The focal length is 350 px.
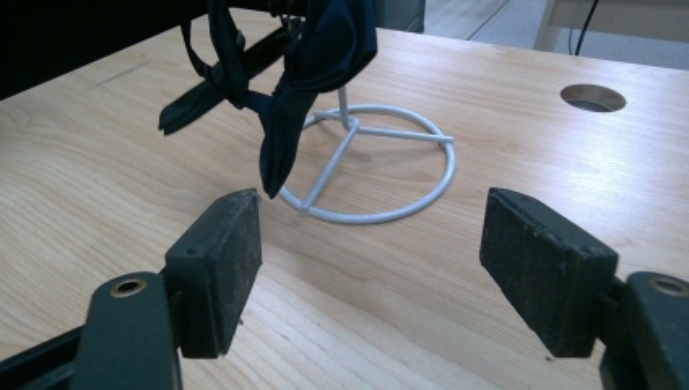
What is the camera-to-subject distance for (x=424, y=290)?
0.613ft

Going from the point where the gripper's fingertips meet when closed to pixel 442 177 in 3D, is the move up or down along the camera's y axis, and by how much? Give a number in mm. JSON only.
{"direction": "up", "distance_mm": 20}

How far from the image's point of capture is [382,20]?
4.851 ft

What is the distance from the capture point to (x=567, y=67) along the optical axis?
0.341m

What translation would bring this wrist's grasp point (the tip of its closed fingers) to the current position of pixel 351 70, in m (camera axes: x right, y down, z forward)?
(-0.005, -0.060, 0.034)

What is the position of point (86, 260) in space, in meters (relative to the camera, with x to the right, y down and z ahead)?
(-0.160, 0.041, 0.219)

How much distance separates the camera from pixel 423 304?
0.181m

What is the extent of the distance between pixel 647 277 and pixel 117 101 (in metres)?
0.438

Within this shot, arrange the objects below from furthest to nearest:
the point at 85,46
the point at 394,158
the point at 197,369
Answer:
the point at 85,46 > the point at 394,158 > the point at 197,369

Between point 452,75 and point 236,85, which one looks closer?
point 236,85

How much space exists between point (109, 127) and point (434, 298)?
330 millimetres

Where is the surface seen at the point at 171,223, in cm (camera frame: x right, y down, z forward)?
(-11.5, 1.9, 23.6)

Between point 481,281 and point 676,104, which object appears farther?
point 676,104

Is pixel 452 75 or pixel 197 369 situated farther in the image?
pixel 452 75

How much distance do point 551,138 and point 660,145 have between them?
0.071m

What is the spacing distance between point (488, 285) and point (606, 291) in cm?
12.3

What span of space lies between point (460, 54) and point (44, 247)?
40.2cm

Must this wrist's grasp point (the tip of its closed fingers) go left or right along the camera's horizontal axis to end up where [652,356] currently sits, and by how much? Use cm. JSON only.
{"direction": "right", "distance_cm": 3.7}

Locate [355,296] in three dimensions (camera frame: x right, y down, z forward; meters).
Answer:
(0.006, 0.054, 0.187)

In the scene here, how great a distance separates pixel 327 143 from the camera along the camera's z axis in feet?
0.936

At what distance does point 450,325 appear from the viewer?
0.565 ft

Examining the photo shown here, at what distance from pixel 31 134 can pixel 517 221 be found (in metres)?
0.429

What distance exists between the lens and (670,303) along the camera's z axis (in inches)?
2.33

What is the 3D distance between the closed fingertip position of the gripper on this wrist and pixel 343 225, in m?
0.112

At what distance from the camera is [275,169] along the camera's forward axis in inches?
7.22

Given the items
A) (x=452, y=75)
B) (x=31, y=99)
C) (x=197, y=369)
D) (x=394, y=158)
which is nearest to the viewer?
(x=197, y=369)

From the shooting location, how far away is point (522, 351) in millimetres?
161
